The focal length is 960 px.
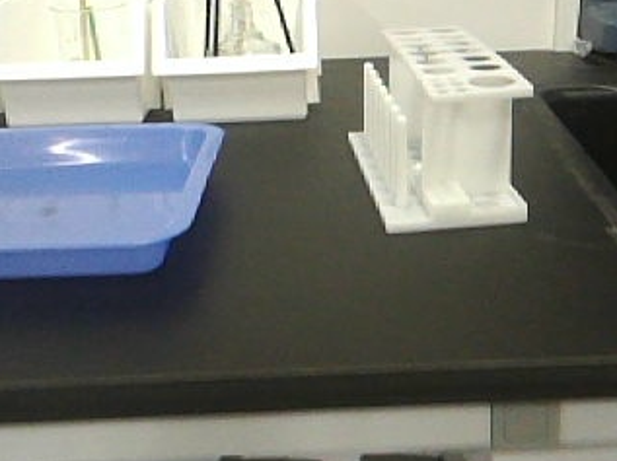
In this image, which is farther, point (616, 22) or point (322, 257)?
point (616, 22)

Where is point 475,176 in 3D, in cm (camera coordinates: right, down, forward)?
(12.2, -3.9, 69.5)

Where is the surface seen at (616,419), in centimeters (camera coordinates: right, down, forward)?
(17.0, 10.5, 52.4)

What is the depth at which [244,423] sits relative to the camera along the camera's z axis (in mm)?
512

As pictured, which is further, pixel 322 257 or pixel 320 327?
pixel 322 257

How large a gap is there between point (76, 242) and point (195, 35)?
530 mm

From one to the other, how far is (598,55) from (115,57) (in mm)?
547

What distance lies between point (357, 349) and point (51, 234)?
274mm

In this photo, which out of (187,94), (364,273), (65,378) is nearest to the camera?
(65,378)

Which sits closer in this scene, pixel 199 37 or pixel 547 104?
pixel 547 104

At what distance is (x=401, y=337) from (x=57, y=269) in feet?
0.752

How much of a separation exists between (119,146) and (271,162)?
0.128m

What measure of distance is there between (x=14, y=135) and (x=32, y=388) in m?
0.377

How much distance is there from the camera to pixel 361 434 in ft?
1.702

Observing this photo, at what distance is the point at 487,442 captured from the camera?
531mm

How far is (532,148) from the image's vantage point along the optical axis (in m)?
0.815

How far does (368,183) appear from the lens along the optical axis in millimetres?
754

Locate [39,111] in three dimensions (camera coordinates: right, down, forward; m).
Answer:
(-0.258, -0.113, 0.947)

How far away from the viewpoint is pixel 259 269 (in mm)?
618

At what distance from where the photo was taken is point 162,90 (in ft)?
3.192

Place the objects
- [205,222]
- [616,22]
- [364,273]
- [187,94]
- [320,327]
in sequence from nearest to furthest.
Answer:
[320,327], [364,273], [205,222], [187,94], [616,22]

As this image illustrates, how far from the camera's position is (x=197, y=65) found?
35.80 inches

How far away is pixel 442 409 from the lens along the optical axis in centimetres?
51.3
